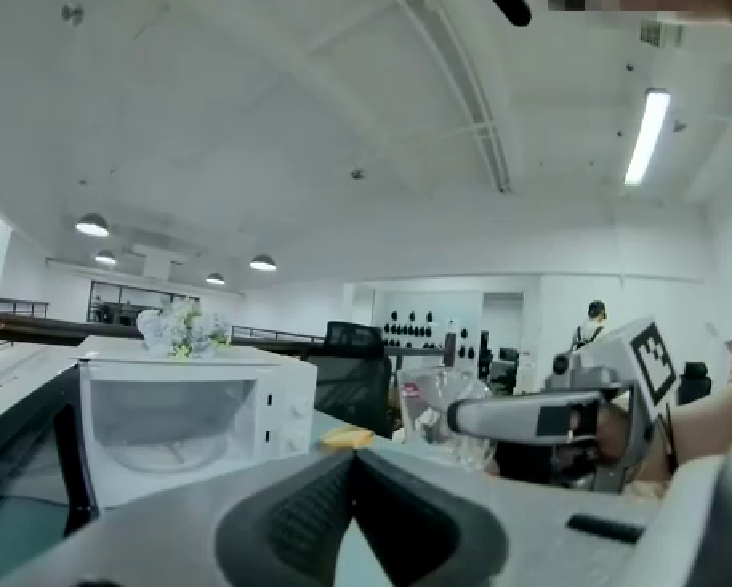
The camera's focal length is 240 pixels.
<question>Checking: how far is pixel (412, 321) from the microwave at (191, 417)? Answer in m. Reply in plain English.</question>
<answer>It comes to 5.8 meters.</answer>
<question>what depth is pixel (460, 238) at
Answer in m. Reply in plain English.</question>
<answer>Pixel (460, 238) sits about 3.6 meters away.</answer>
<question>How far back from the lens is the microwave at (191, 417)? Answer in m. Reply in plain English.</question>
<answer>That's 0.5 meters.</answer>
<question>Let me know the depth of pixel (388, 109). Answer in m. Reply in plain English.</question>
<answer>Looks like 2.5 meters.</answer>
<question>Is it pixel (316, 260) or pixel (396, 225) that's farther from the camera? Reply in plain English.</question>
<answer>That would be pixel (316, 260).</answer>
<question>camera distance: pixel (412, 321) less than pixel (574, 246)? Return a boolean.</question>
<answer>False</answer>
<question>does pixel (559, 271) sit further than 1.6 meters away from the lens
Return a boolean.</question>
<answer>True</answer>
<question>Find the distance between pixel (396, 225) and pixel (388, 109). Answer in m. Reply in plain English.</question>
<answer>~2.0 meters</answer>
